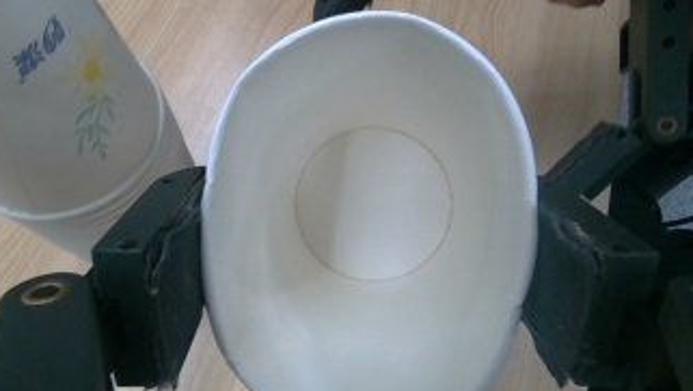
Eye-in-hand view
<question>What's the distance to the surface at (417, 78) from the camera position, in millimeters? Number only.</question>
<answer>101</answer>
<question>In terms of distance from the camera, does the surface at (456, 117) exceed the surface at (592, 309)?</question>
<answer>Yes</answer>
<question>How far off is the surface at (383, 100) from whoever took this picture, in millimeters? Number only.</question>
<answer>112</answer>
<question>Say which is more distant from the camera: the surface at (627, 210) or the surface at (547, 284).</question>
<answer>surface at (627, 210)</answer>
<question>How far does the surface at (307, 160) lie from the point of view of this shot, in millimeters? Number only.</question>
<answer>126</answer>
